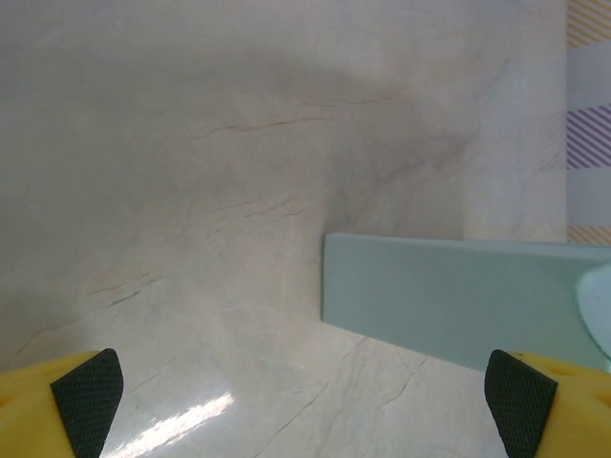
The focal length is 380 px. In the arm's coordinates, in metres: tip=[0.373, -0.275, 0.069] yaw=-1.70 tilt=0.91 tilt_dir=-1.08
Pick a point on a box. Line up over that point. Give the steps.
Box: at (449, 295)
Going straight down, the gripper lands at: (199, 337)
Error right in the picture ≈ 0.063 m
Error up in the picture ≈ 0.012 m
Picture right, in the arm's axes = (cos(yaw), sin(yaw)) = (cos(-1.70), sin(-1.70)) = (-0.129, -0.992)
Picture up, in the arm's axes = (-sin(yaw), cos(yaw)) = (0.992, -0.129)
Move = error right * picture right + error up * picture up = 0.063 * (-0.129, -0.992) + 0.012 * (0.992, -0.129) = (0.004, -0.064) m
Target = tip + move = (0.373, -0.275) + (0.004, -0.064) = (0.377, -0.339) m
Distance to move = sqrt(0.004^2 + (-0.064)^2) = 0.064 m
Lined up already (within 0.02 m)? 0.064 >= 0.02, so no
